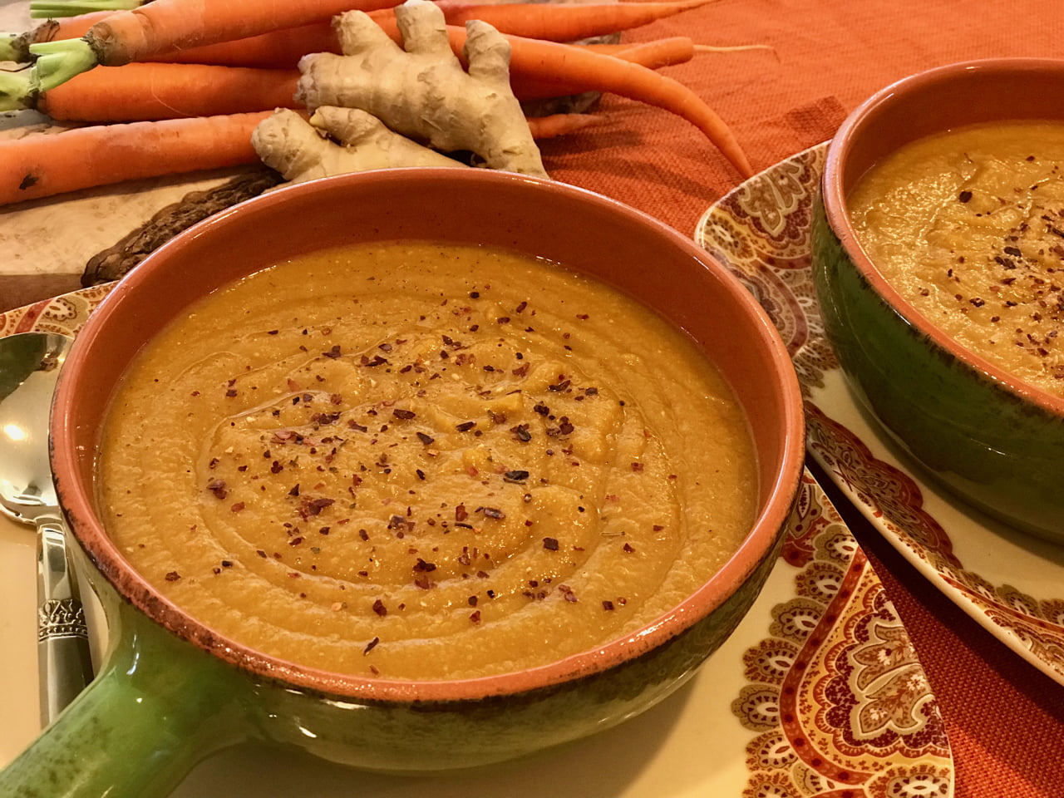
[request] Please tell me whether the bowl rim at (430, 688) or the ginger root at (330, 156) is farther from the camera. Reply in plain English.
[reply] The ginger root is more distant.
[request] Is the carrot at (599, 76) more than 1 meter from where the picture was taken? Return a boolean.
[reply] false
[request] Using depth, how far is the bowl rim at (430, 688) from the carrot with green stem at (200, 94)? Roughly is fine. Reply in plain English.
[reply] Best guess: 0.27 meters.
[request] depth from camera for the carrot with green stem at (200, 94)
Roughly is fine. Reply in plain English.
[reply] Depth: 0.46 meters.
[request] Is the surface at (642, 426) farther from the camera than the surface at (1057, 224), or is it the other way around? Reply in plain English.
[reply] The surface at (1057, 224) is the more distant one.
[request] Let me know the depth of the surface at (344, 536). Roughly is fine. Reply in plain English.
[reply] Close to 0.30 meters.
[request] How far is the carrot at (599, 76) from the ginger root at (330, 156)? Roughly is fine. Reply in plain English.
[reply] Around 0.10 meters, point to point.
